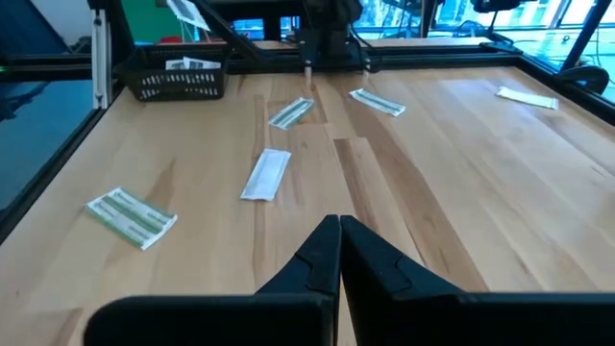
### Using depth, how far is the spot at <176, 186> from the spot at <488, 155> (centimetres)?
About 36.9 centimeters.

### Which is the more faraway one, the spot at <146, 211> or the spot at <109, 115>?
The spot at <109, 115> is farther.

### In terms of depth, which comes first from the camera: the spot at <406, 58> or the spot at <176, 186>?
That would be the spot at <176, 186>.

